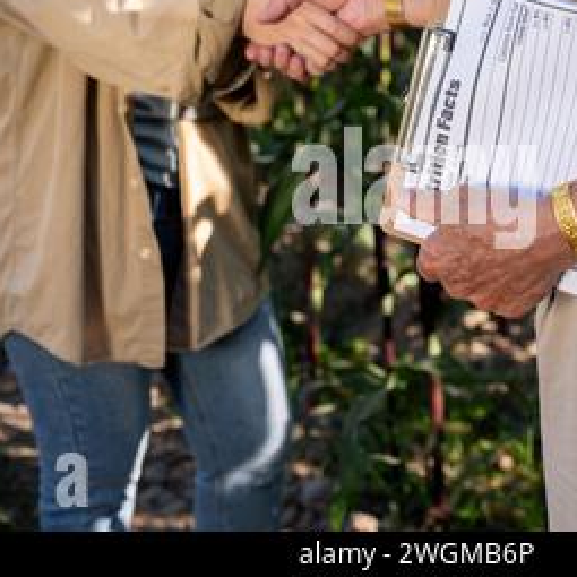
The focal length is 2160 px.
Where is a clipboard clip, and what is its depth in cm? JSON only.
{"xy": [424, 82], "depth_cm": 175.4}
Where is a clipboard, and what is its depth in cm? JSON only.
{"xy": [442, 50], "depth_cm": 175.1}
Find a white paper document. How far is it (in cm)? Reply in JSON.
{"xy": [571, 130], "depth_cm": 170.7}
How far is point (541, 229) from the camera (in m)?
1.687
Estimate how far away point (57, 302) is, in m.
2.118
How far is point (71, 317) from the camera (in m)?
2.116
